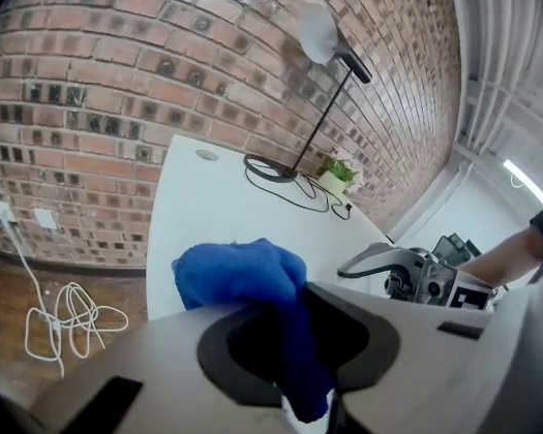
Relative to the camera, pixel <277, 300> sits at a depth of 8.9 cm.
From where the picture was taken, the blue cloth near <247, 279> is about 8.8 cm away.
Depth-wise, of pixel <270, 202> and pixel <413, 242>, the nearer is pixel <270, 202>.
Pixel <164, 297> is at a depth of 12.3 cm.
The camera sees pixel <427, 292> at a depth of 12.3 cm.
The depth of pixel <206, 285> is 8.7 cm.
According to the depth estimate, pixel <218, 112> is 37.4 cm from the camera.
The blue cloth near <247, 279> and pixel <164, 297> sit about 9.8 cm from each other.
